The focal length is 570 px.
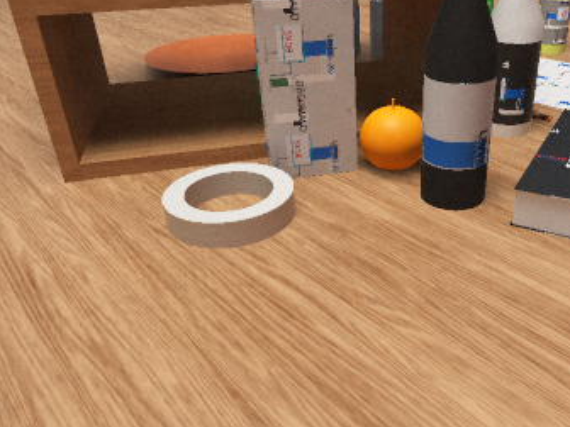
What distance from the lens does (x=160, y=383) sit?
0.350m

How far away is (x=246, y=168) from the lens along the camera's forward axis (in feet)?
1.786

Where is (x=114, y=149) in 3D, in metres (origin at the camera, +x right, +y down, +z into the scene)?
(-0.172, -0.066, 0.625)

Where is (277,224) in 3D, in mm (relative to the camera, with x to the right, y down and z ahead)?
(-5, 9, 481)

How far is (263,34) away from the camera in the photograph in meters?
0.502

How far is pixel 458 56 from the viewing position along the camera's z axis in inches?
16.72

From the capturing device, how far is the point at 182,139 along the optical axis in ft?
2.089

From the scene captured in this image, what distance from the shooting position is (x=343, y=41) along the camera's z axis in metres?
0.512

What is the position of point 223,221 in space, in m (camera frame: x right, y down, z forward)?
(-0.047, 0.006, 0.462)

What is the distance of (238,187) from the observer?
55.0cm

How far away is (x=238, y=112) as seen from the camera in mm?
701

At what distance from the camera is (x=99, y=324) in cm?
40.5
